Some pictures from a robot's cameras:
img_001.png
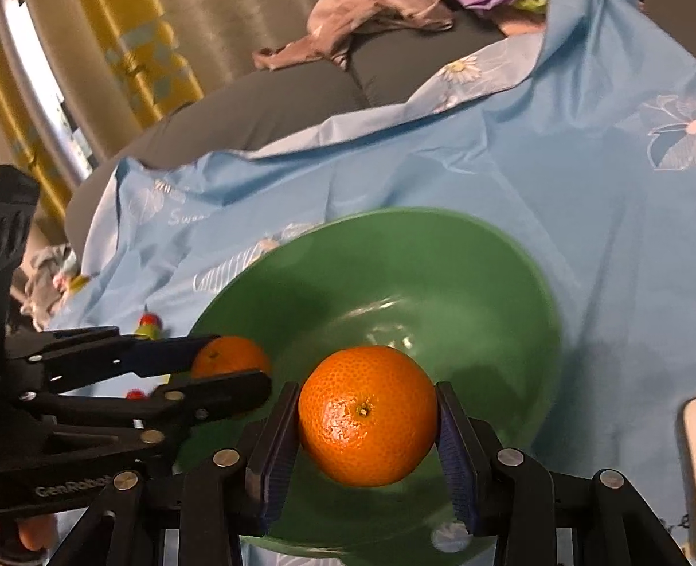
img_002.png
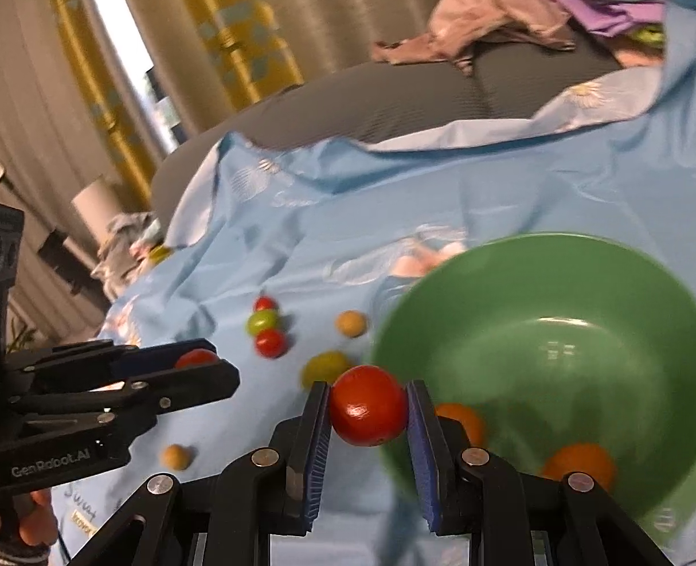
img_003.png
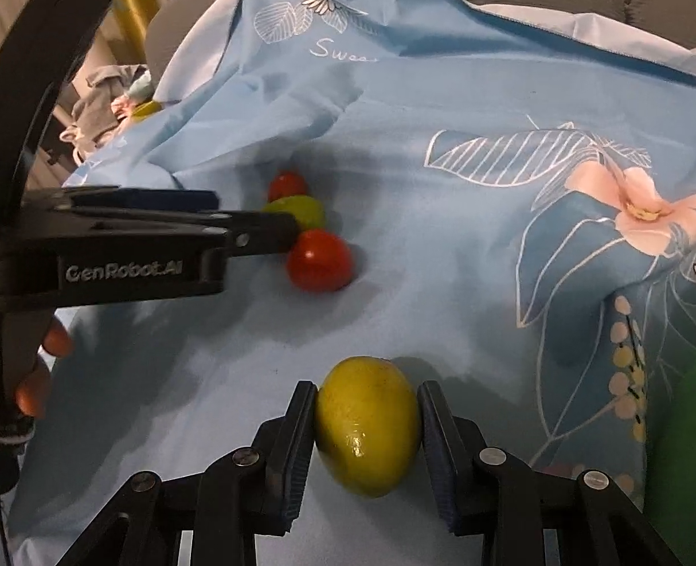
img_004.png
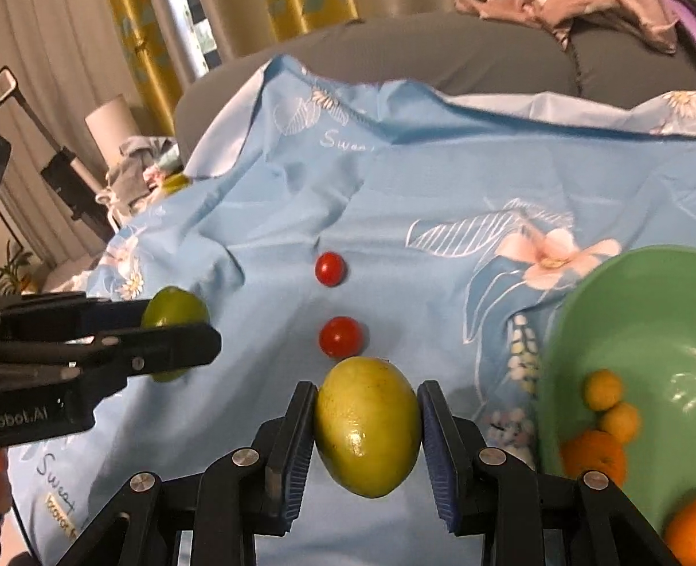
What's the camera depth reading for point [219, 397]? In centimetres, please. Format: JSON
{"answer_cm": 25.5}
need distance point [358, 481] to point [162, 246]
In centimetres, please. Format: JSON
{"answer_cm": 45.2}
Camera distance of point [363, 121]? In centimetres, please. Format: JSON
{"answer_cm": 51.2}
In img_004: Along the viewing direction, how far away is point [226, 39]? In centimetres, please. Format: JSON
{"answer_cm": 78.4}
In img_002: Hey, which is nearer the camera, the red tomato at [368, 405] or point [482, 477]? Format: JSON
{"answer": "point [482, 477]"}
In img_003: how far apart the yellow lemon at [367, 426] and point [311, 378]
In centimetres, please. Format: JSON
{"answer_cm": 5.8}
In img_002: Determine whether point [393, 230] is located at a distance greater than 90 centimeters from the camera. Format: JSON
{"answer": false}
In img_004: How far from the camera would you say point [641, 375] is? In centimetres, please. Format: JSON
{"answer_cm": 16.0}
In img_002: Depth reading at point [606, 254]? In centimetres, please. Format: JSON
{"answer_cm": 19.3}
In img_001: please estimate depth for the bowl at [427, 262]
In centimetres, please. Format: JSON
{"answer_cm": 22.9}
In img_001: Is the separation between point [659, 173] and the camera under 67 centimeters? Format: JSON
{"answer": true}
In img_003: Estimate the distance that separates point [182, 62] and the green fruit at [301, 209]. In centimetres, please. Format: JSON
{"answer_cm": 47.9}
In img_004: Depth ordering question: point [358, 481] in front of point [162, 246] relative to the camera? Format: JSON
{"answer": true}
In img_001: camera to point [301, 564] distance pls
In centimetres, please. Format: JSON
{"answer_cm": 14.6}
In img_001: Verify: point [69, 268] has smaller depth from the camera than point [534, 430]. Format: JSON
{"answer": false}
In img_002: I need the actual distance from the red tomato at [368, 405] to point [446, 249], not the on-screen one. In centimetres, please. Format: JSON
{"answer_cm": 28.2}
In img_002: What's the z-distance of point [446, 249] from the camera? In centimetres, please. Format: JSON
{"answer_cm": 35.9}
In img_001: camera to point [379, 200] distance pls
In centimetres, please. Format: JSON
{"answer_cm": 36.8}
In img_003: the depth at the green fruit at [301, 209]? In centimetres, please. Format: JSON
{"answer_cm": 17.9}
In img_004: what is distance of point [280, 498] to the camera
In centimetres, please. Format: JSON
{"answer_cm": 6.7}
